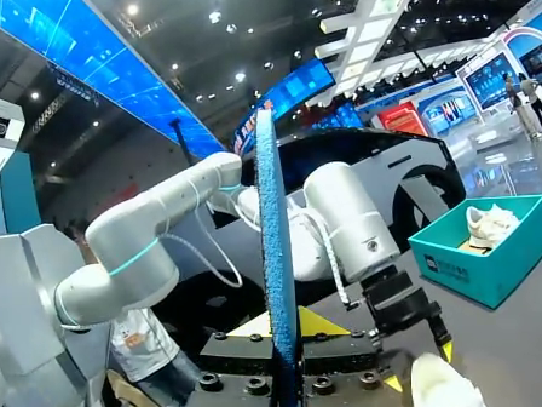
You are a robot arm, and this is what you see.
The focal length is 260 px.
### Find the distance between the surface at (190, 120) and the camera.
6.19 m

### how far is it the surface at (240, 132) to the surface at (172, 144)
1.81 m

### Report the depth value at the surface at (471, 46).
5.33 m

